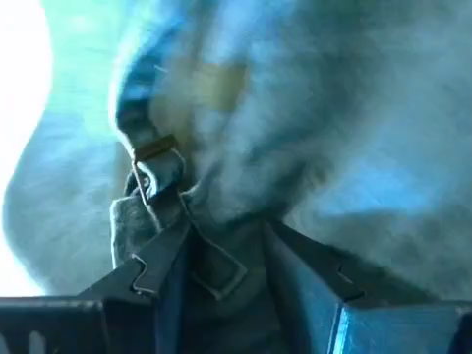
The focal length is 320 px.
- Give the end-effector-frame move to the small metal strap buckle at pixel 150,161, all three parts. In metres, please.
= left: 0.029, up: 0.023 and forward: 0.011
